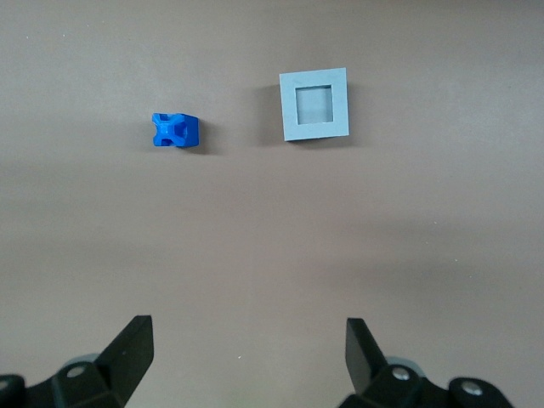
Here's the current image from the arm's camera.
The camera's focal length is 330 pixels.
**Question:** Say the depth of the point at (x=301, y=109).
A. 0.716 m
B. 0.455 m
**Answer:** B

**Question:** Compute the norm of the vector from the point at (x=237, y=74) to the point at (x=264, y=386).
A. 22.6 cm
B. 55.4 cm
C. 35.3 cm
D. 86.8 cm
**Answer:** B

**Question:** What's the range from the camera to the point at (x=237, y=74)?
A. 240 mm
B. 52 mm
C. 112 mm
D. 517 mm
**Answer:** D

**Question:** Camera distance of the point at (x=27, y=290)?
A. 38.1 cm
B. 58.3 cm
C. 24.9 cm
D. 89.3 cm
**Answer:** B

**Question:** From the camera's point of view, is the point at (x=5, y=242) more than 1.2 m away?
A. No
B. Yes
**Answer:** A

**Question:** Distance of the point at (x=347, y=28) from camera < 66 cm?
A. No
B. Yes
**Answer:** B

